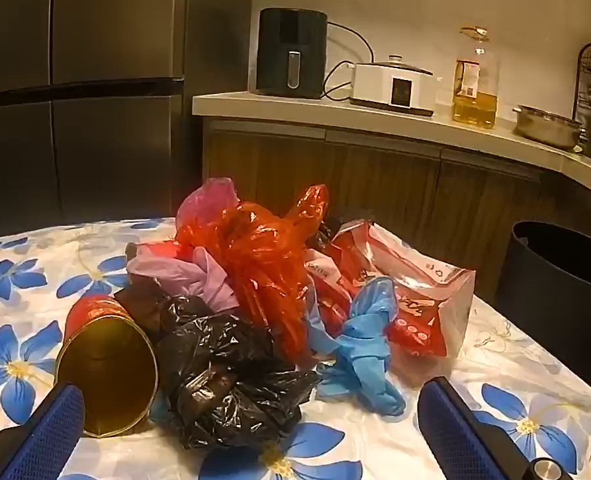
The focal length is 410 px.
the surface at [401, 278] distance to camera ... 367 mm
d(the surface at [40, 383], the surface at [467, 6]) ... 1679 mm
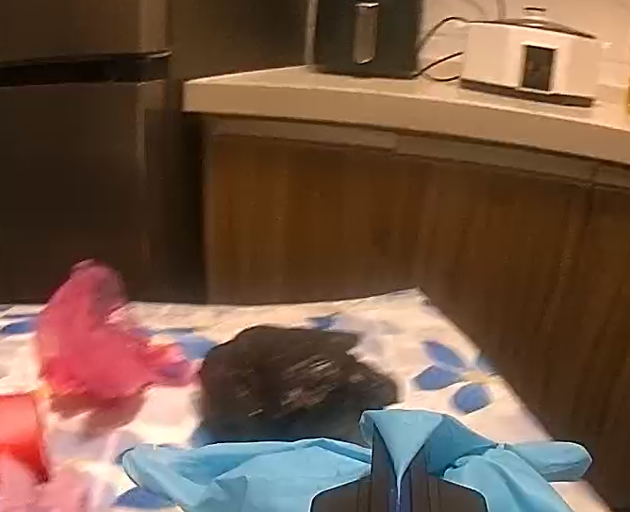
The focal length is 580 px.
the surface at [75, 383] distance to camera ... 340 mm
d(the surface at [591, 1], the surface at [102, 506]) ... 1346 mm
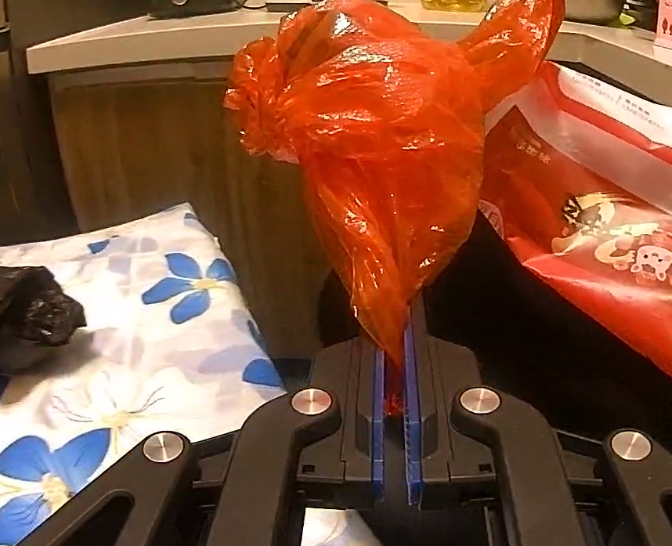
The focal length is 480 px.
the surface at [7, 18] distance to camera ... 625 mm
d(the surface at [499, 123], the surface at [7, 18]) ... 882 mm
